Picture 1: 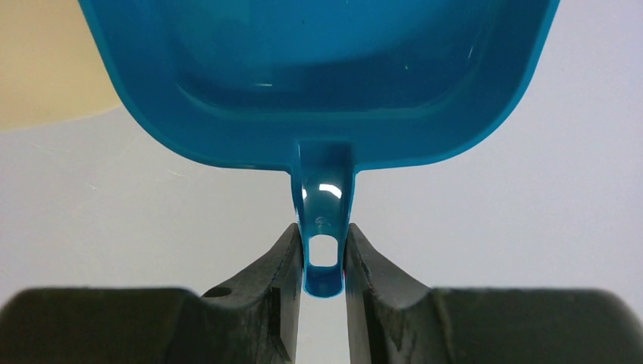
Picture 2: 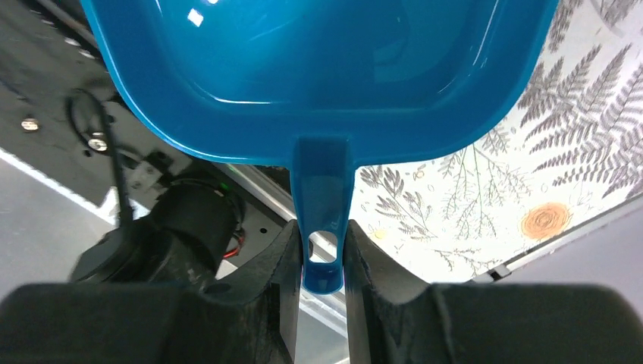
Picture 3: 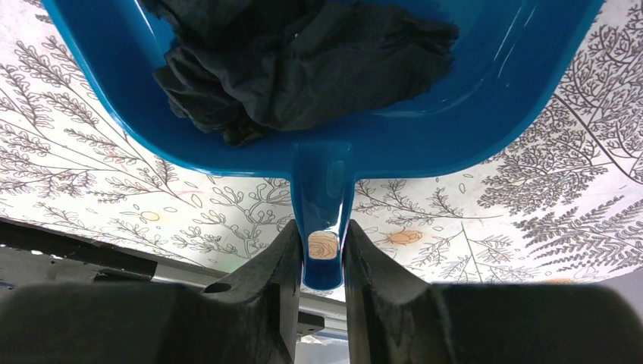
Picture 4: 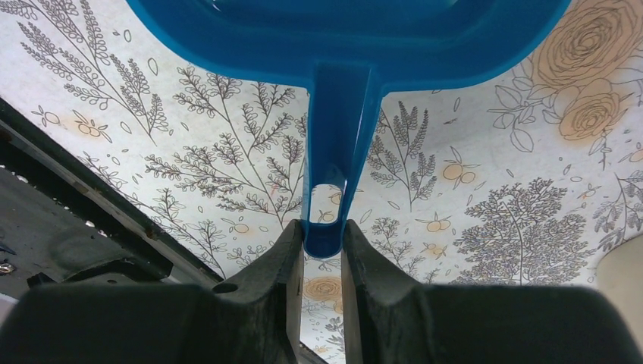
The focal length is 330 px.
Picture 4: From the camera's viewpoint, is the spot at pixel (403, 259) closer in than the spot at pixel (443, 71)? no
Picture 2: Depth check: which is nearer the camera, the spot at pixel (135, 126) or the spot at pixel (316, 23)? the spot at pixel (316, 23)
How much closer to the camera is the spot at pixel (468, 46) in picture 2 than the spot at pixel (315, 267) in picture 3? 3.4 centimetres
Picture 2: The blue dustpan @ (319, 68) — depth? 11.2 centimetres
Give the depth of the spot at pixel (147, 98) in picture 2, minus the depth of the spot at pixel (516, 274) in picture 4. -16.5 centimetres
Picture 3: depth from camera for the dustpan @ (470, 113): 10.1 centimetres
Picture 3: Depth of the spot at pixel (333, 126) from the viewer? 11.0 centimetres
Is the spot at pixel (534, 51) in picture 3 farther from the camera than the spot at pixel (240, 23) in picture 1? no
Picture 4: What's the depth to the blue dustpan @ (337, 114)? 9.8 centimetres
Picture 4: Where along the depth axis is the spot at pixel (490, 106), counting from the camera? 15.1 centimetres
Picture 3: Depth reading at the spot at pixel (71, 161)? 13.7 centimetres
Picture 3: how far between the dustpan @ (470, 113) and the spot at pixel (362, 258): 5.6 centimetres
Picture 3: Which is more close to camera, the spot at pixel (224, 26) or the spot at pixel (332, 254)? the spot at pixel (224, 26)
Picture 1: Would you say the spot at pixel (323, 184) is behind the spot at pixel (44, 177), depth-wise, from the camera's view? no
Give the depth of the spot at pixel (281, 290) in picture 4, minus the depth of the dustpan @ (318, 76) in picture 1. -3.9 centimetres
